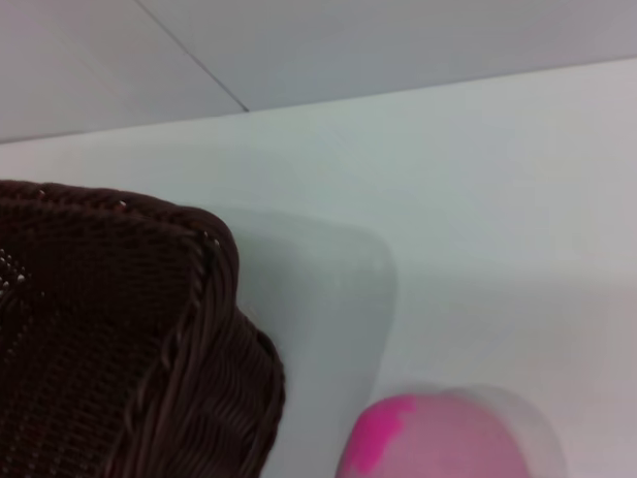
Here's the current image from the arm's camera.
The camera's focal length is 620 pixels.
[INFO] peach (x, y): <452, 442>
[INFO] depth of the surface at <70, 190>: 298 millimetres
